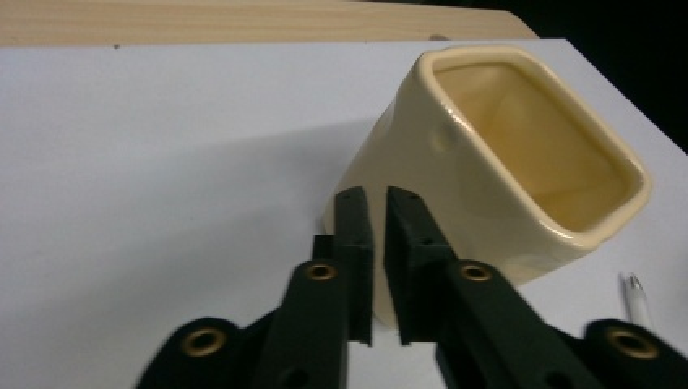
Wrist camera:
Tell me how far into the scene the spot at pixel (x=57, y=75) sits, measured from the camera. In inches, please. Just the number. 7.5
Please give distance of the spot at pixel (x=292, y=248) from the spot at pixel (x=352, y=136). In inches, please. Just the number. 3.9
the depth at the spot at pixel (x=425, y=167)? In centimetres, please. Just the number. 10.2
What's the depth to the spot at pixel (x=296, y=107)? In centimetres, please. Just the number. 24.4
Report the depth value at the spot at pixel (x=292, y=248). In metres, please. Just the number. 0.188
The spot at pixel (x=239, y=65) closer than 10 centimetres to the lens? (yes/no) No.
